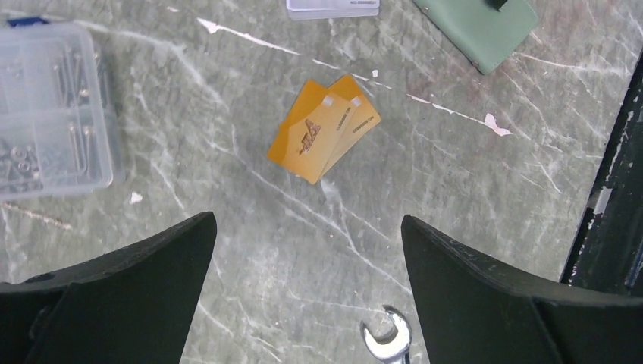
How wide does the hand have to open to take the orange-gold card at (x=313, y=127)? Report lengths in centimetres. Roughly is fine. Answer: 5 centimetres
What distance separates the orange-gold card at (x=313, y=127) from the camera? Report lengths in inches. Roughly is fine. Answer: 12 inches
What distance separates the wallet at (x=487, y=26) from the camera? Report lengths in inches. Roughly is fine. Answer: 12 inches
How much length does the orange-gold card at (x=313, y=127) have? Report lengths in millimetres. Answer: 85 millimetres
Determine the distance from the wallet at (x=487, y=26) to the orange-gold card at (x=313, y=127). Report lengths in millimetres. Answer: 197 millimetres
